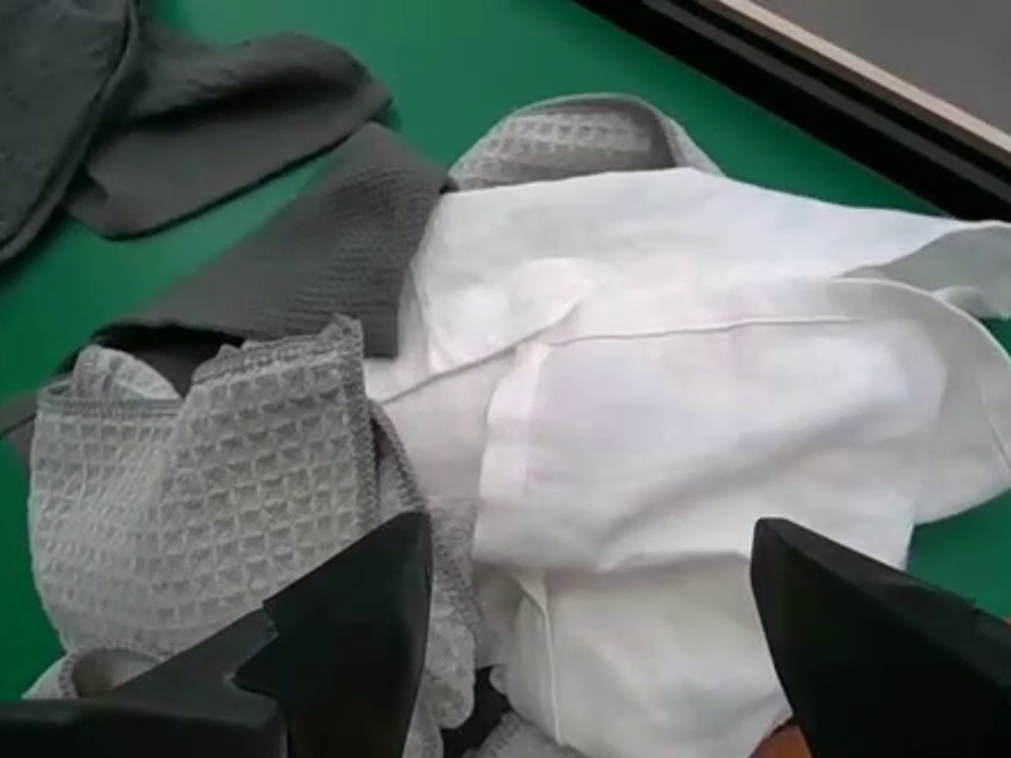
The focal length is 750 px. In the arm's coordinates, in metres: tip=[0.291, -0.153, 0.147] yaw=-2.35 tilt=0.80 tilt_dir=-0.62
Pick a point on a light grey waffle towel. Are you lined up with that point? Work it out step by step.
Light grey waffle towel: pixel (212, 485)
Where the gripper would land if lowered straight down: (627, 645)
Error right in the picture ~ -0.104 m
Error up in the picture ~ 0.037 m
Picture right, in the arm's axes = (cos(yaw), sin(yaw)) = (cos(-2.35), sin(-2.35)) = (-0.703, -0.711)
Picture up, in the arm's axes = (-sin(yaw), cos(yaw)) = (0.711, -0.703)
Move = error right * picture right + error up * picture up = -0.104 * (-0.703, -0.711) + 0.037 * (0.711, -0.703) = (0.099, 0.048) m
Goal = tip + move = (0.291, -0.153) + (0.099, 0.048) = (0.390, -0.105) m
Length of the move = sqrt(0.099**2 + 0.048**2) = 0.110 m
Lined up (within 0.02 m)? 0.110 >= 0.02, so no
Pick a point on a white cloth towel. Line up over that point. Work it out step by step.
White cloth towel: pixel (697, 359)
Where the gripper would land if lowered straight down: (627, 645)
Error right in the picture ~ 0.023 m
Error up in the picture ~ 0.069 m
Picture right, in the arm's axes = (cos(yaw), sin(yaw)) = (cos(-2.35), sin(-2.35)) = (-0.703, -0.711)
Picture up, in the arm's axes = (-sin(yaw), cos(yaw)) = (0.711, -0.703)
Move = error right * picture right + error up * picture up = 0.023 * (-0.703, -0.711) + 0.069 * (0.711, -0.703) = (0.033, -0.065) m
Goal = tip + move = (0.291, -0.153) + (0.033, -0.065) = (0.324, -0.218) m
Length of the move = sqrt(0.033**2 + (-0.065)**2) = 0.073 m
Lined up to begin with (within 0.02 m)? 0.073 >= 0.02, so no
